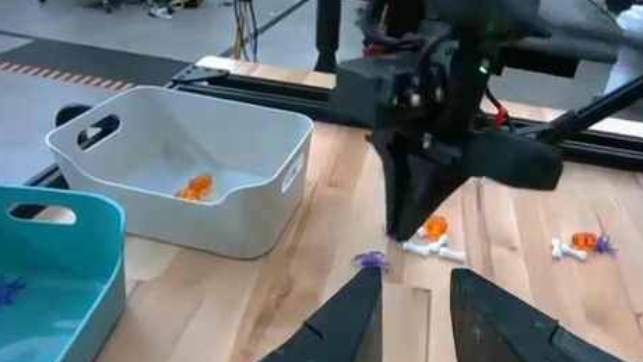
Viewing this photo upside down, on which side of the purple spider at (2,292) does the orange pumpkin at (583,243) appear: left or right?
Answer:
Left
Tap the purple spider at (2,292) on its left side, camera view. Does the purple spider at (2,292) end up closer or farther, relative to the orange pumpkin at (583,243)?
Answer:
Closer
